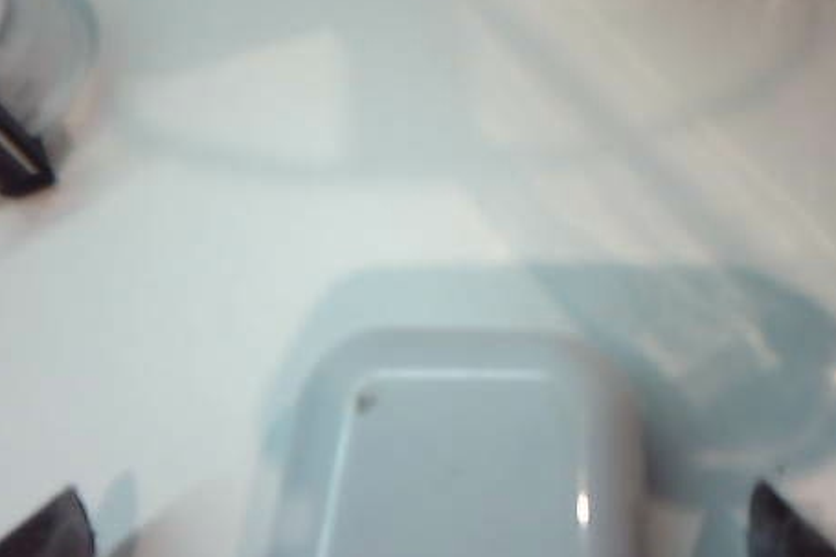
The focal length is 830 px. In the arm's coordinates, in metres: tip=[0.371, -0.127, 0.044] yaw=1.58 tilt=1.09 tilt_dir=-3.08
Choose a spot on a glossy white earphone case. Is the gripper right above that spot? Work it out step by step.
Glossy white earphone case: at (462, 478)
Going straight down, the gripper lands at: (415, 522)
Offset right in the image ≈ 0.006 m
Offset up in the image ≈ 0.004 m
Image right, in the arm's axes = (cos(yaw), sin(yaw)) = (cos(1.58), sin(1.58)) = (-0.009, 1.000)
Image up, in the arm's axes = (-sin(yaw), cos(yaw)) = (-1.000, -0.009)
Move = offset right · image right + offset up · image up = 0.006 · (-0.009, 1.000) + 0.004 · (-1.000, -0.009) = (-0.004, 0.006) m
New position = tip + move = (0.371, -0.127) + (-0.004, 0.006) = (0.367, -0.121) m
Distance to move = √((-0.004)² + 0.006²) = 0.007 m
Lined up (within 0.02 m)? 0.007 < 0.02, so yes
